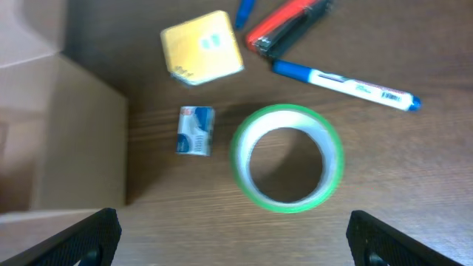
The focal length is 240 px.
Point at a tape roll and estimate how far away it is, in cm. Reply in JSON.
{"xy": [279, 115], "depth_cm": 21.3}
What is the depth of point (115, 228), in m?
0.09
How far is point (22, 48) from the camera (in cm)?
21.2
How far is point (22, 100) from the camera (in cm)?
19.7
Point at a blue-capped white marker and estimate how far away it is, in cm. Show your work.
Pixel: (380, 94)
Endpoints: (273, 64), (421, 105)
Size in the image = √((421 − 273)² + (105 − 64)²) = 154 px
True size ≈ 14.3 cm
Distance = focal length × true size ÷ size in the image = 240 × 14.3 ÷ 154 = 22.3 cm
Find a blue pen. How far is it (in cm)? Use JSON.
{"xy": [240, 24], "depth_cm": 28.7}
